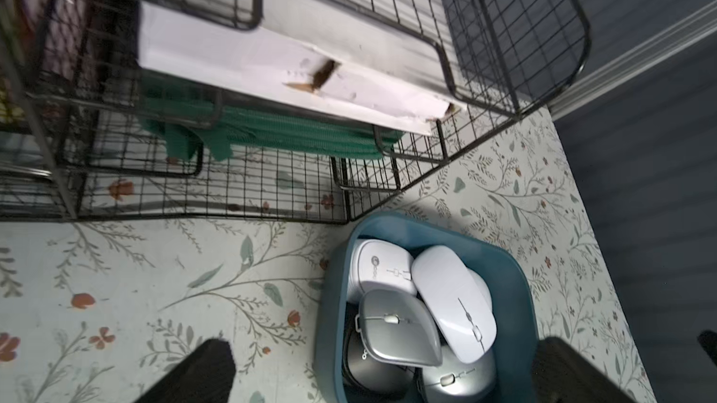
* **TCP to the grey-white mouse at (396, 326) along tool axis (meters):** 0.129
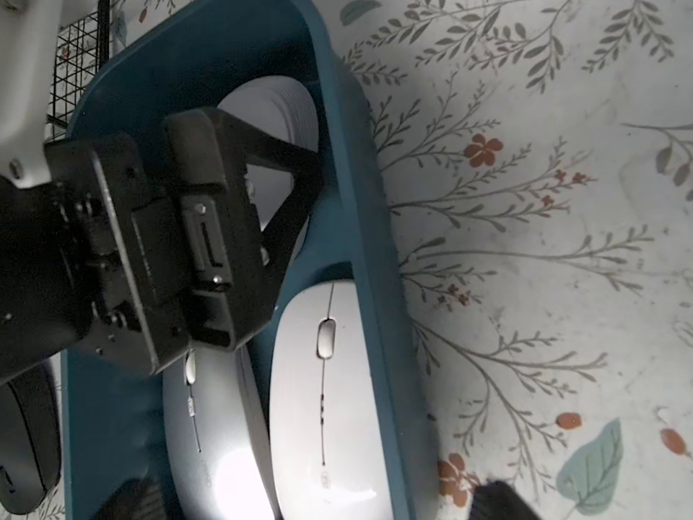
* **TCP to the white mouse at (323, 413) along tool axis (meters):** 0.085
